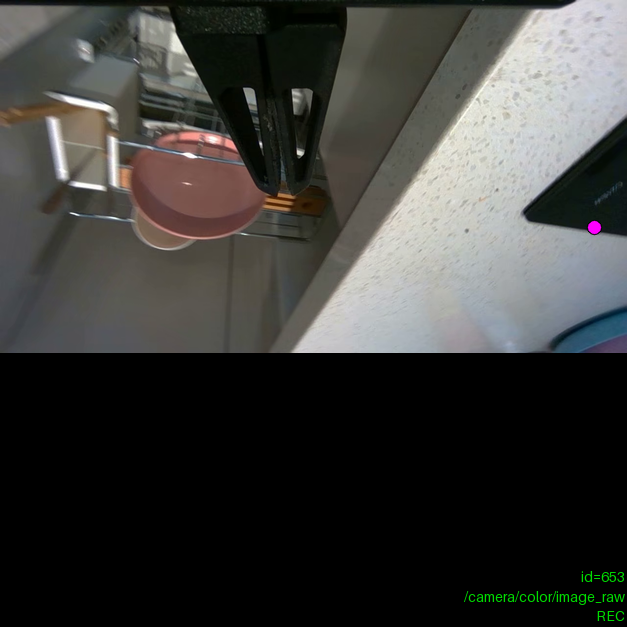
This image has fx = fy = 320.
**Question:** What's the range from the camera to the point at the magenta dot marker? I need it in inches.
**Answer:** 9.4 in.

